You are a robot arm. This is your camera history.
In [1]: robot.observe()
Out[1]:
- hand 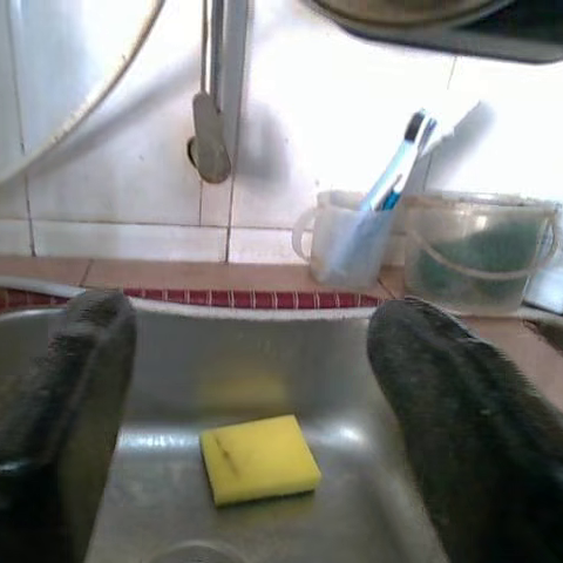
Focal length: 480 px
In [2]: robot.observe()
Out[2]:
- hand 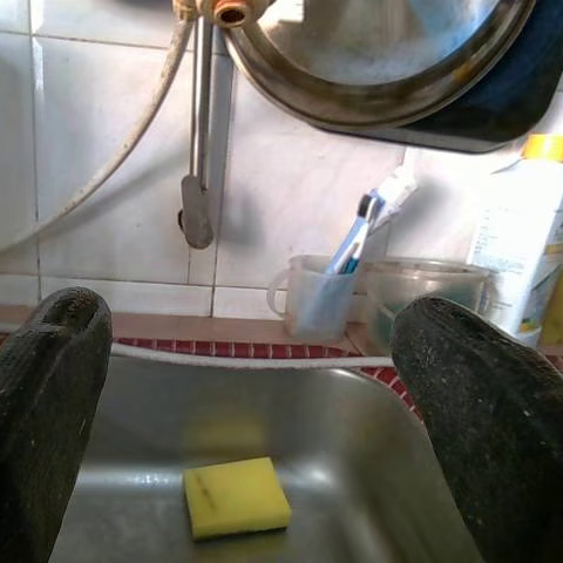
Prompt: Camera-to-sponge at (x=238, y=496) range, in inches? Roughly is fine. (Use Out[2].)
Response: 18

